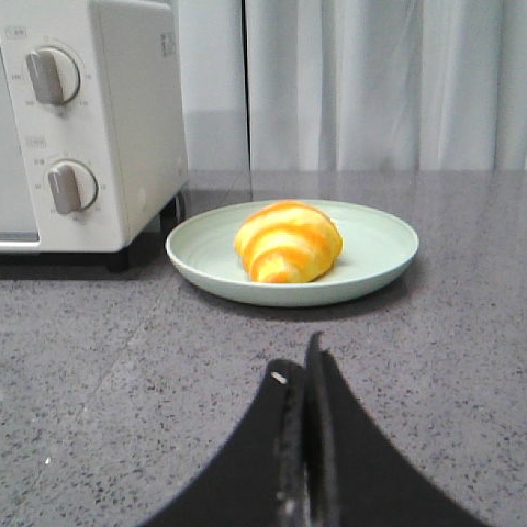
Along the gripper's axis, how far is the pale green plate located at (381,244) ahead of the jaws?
Something like 33.5 centimetres.
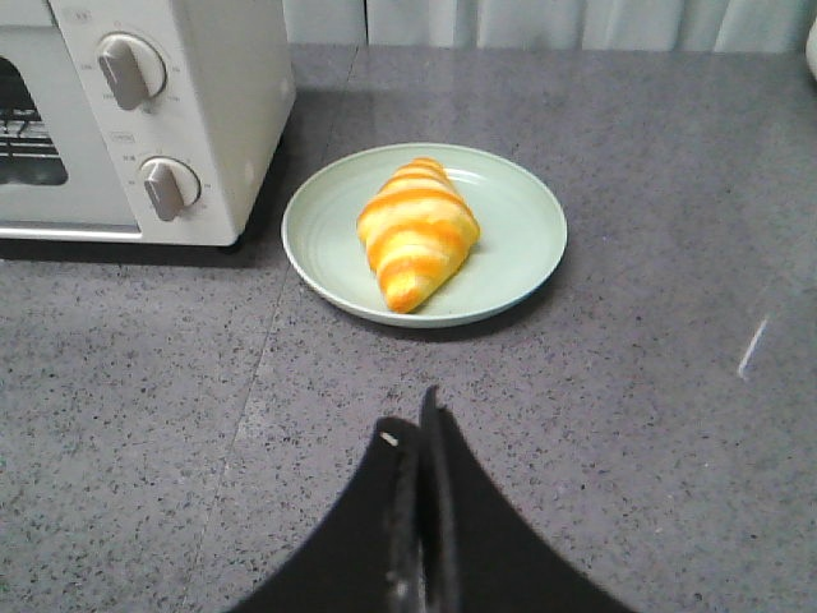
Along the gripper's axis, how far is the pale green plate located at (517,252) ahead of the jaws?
Something like 32.6 centimetres.
